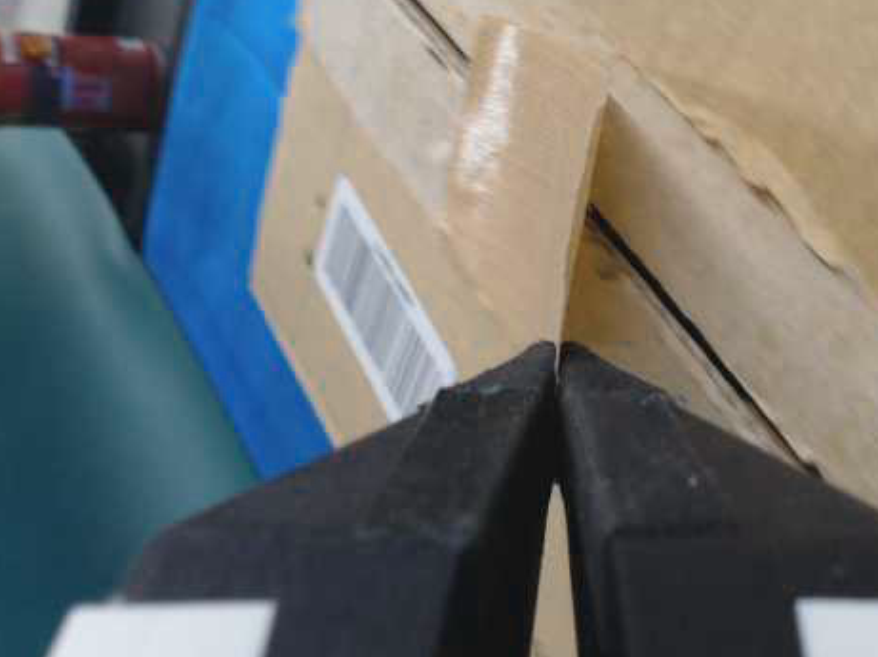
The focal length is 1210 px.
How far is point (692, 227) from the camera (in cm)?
17.7
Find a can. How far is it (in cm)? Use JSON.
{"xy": [21, 79], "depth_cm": 65.7}
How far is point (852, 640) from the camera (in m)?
0.068
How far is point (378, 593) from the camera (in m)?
0.069
